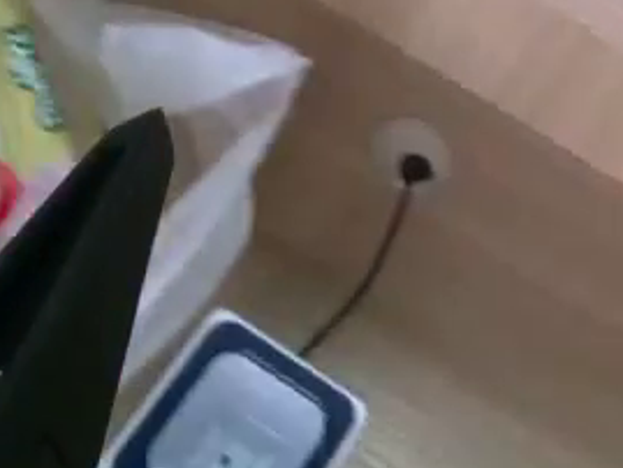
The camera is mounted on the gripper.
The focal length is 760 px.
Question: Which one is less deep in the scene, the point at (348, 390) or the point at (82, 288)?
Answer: point at (82, 288)

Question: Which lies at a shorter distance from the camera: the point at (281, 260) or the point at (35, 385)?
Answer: point at (35, 385)

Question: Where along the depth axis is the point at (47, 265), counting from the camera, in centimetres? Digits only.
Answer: 9.8

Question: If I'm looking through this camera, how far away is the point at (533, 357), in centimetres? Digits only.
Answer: 48.1

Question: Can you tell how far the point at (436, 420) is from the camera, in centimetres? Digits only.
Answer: 45.4

